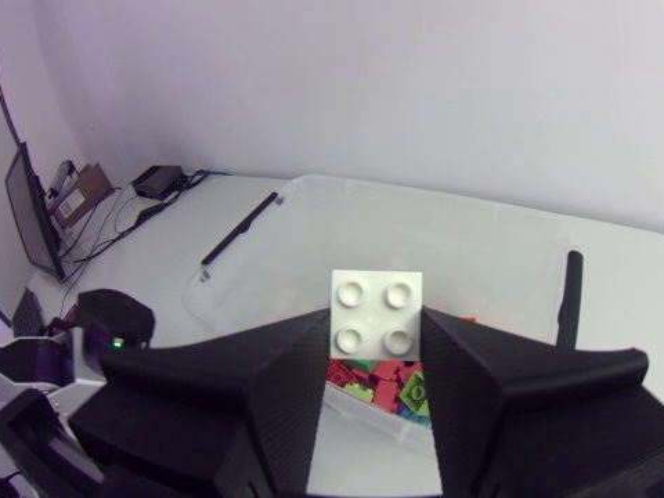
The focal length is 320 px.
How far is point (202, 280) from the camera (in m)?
0.24
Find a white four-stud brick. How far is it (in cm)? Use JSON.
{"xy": [379, 328], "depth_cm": 10.2}
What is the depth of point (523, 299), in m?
0.27
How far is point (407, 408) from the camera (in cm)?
26.7
